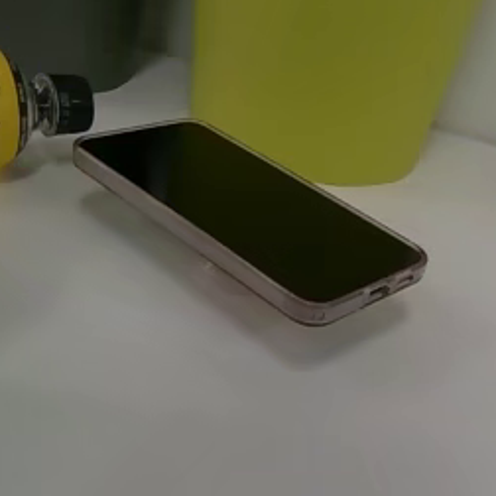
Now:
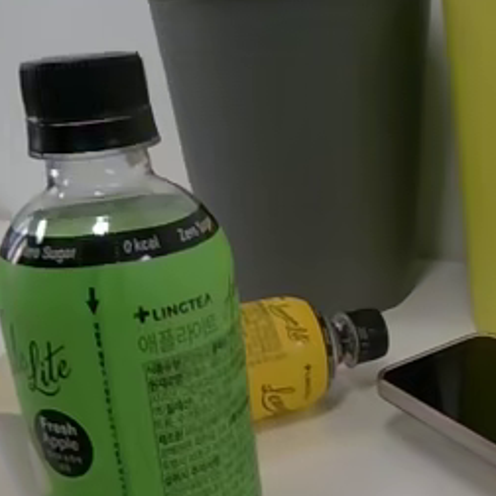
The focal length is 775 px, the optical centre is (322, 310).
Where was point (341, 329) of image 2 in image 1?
[40, 92]
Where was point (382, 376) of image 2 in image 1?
[80, 144]
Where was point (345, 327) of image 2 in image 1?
[45, 91]
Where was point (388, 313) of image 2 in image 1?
[100, 95]
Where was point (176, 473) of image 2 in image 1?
out of view
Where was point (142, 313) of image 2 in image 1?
out of view
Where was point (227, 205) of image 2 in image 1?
out of view
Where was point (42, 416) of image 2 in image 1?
out of view
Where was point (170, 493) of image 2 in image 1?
out of view
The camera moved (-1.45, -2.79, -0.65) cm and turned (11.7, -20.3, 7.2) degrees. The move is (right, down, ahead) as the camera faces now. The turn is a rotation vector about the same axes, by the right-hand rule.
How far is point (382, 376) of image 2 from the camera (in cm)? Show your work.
Same point in image 1: (80, 144)
Lens distortion: small
With the camera's turn undone = (80, 144) rotated by (-11.7, 20.3, -7.2) degrees = (356, 322)
Shift in y = 322 - 376 = -54 px
Pixels from centre = 322 - 310 = 12 px
Depth = (focal length * move down - pixels from centre * move ahead) / shift = (775 * (-2.79) - 12 * (-0.65)) / (-54) = (-2162.25 - (-7.8)) / (-54) = -2154.45 / (-54) = 39.9 cm
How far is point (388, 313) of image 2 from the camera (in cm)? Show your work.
Same point in image 1: (100, 95)
Lens distortion: small
With the camera's turn undone = (100, 95) rotated by (-11.7, 20.3, -7.2) degrees = (369, 275)
Shift in y = 275 - 313 = -38 px
Pixels from centre = 275 - 310 = -35 px
Depth = (focal length * move down - pixels from centre * move ahead) / shift = (775 * (-2.79) - (-35) * (-0.65)) / (-38) = (-2162.25 - 22.75) / (-38) = -2185 / (-38) = 57.5 cm
